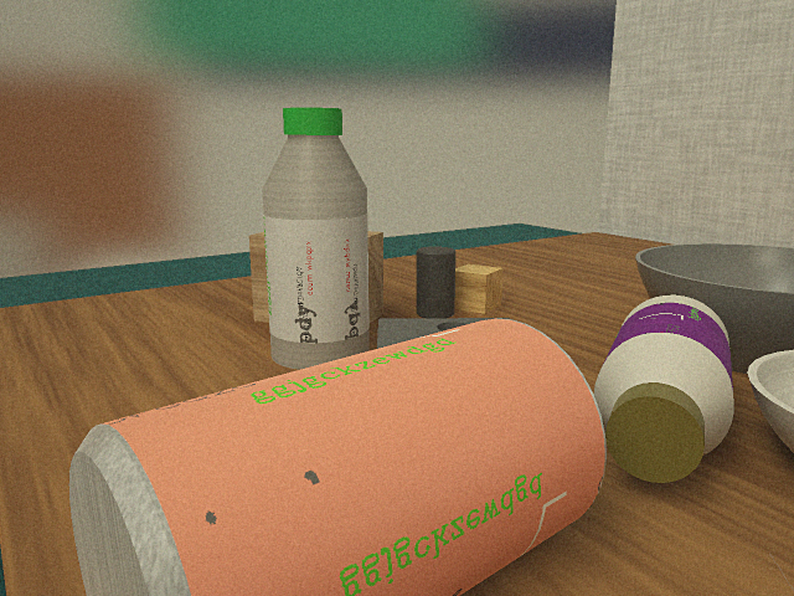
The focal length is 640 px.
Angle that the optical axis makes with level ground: 15 degrees
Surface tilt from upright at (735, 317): 27 degrees
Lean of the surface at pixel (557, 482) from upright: 5 degrees
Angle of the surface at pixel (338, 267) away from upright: 0 degrees
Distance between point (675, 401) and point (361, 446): 118 mm
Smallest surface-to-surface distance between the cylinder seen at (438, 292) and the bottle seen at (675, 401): 138 mm
